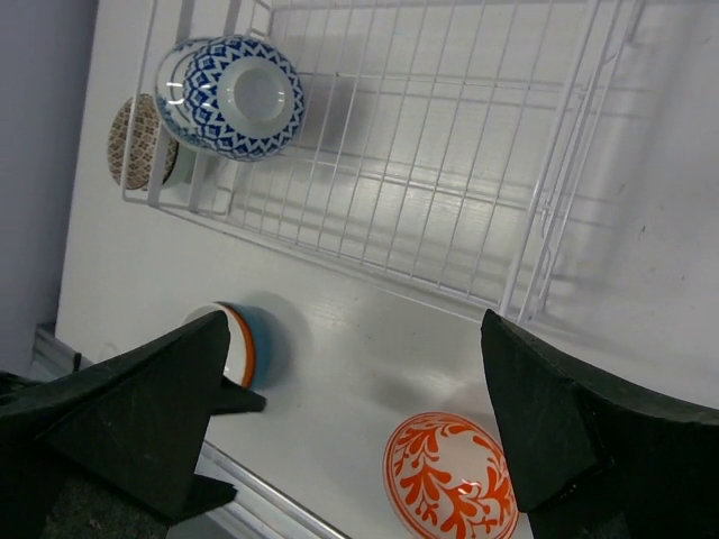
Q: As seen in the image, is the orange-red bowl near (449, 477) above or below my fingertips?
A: below
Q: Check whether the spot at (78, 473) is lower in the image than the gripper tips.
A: yes
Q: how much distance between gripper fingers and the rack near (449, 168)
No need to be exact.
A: ~12 in
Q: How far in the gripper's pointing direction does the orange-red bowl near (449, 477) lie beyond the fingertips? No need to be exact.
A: ~1 in
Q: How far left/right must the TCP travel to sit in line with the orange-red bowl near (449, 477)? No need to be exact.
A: right 3 in
